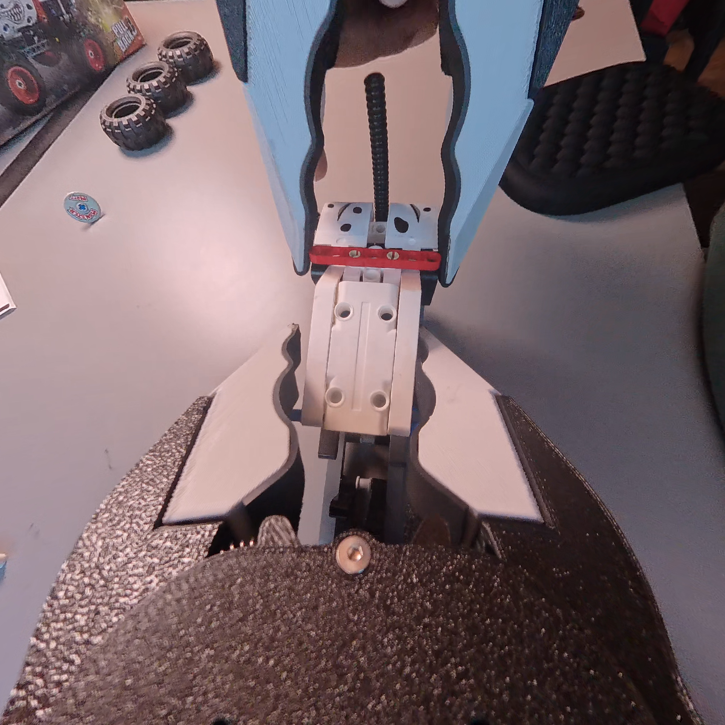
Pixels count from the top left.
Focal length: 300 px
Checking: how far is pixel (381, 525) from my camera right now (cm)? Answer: 14.1 centimeters
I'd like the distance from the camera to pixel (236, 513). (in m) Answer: 0.062 meters
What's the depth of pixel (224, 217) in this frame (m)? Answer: 0.257 meters
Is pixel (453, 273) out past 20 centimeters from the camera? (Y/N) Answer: N
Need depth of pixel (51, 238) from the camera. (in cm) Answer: 26.4 centimeters
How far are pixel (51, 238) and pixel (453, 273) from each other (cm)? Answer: 34.4 centimeters
